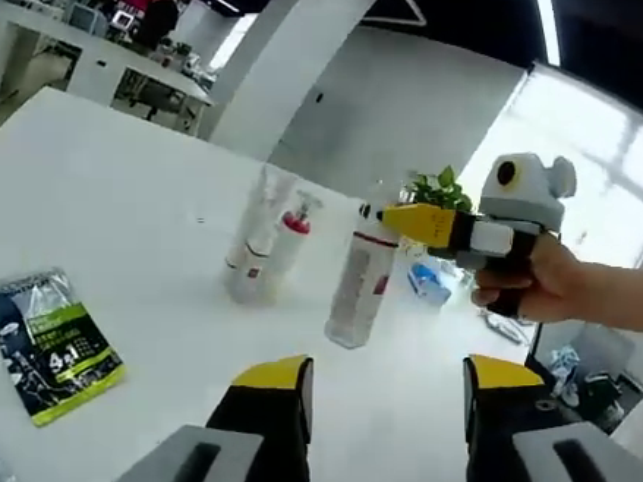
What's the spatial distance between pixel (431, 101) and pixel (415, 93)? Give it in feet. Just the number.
0.7
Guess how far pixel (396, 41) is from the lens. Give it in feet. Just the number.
9.8
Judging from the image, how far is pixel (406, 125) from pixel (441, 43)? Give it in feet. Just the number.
3.5
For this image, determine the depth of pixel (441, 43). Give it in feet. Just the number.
8.6
